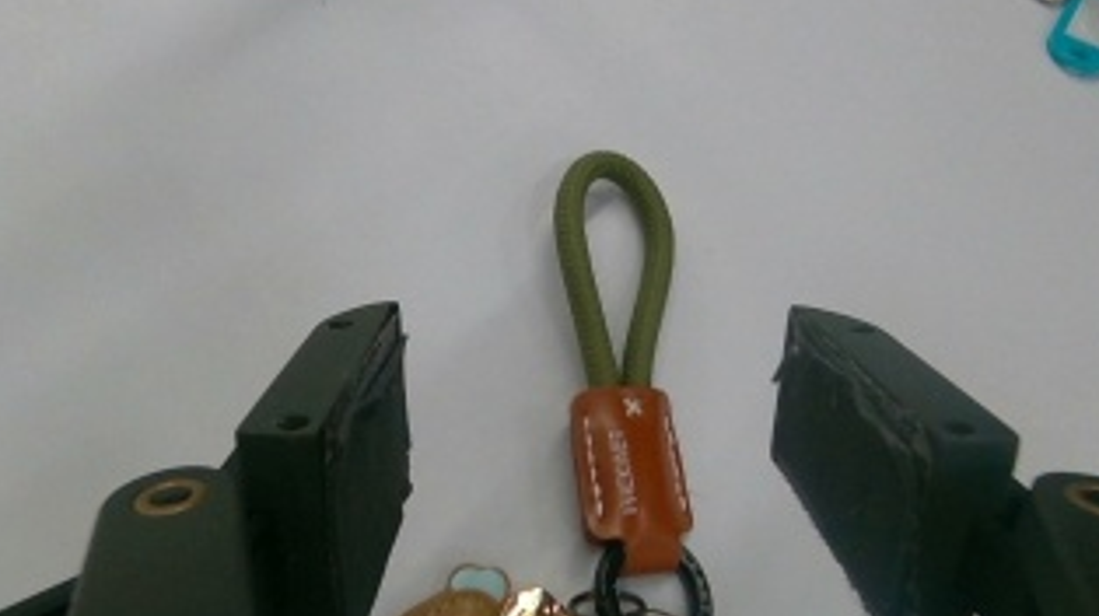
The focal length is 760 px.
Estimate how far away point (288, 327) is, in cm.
17.5
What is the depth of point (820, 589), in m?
0.170
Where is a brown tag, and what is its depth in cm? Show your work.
Pixel: (624, 453)
Edges: (618, 386), (645, 573)
Apparent size = √((645 − 618)² + (573 − 386)²) = 189 px
Actual size ≈ 4.0 cm
Depth = focal length × actual size ÷ apparent size = 760 × 4.0 ÷ 189 = 16.1 cm
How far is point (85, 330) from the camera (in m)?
0.168
